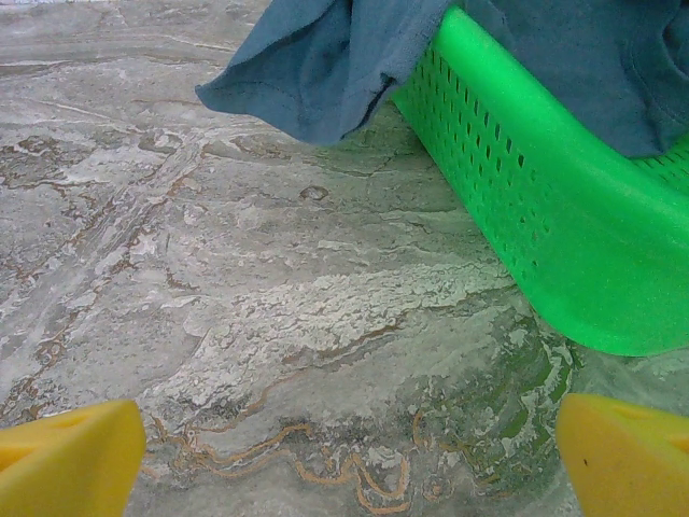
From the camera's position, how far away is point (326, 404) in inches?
6.04

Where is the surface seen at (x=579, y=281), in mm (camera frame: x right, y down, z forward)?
(69, 7, 123)

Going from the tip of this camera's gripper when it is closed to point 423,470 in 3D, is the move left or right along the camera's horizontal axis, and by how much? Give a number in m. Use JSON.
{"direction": "right", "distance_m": 0.025}

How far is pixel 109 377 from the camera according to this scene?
0.161 m

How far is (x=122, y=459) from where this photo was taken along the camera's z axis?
0.087m

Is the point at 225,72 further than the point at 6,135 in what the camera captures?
No

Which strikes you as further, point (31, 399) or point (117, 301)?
point (117, 301)

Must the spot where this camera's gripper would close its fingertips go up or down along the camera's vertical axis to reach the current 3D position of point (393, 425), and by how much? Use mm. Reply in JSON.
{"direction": "down", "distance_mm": 24}

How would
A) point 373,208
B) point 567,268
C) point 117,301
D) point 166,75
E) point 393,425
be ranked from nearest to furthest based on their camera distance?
point 567,268, point 393,425, point 117,301, point 373,208, point 166,75

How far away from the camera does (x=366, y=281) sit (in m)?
0.186

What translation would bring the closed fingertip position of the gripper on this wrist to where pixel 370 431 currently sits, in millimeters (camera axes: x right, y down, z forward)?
(8, 25, 54)

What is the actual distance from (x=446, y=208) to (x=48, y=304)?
0.188 meters

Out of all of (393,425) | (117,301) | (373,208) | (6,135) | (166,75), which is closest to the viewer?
(393,425)

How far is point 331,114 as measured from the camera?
18.6cm

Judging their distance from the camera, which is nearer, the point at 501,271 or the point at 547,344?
the point at 547,344

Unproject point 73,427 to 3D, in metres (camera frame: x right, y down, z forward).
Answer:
(-0.051, 0.031, 0.077)

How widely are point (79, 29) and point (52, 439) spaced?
388 mm

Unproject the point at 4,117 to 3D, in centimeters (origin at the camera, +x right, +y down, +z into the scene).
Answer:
(-22.0, -9.1, 26.9)

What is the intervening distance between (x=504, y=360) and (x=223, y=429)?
4.25 inches

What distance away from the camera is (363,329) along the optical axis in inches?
6.76

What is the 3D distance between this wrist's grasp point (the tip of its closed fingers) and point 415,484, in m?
0.062

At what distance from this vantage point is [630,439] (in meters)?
0.072

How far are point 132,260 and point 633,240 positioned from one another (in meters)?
0.193

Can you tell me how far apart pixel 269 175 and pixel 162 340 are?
0.105 meters

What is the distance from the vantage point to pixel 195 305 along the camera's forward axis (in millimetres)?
180

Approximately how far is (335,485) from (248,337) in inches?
2.55

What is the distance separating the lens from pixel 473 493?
5.32 inches
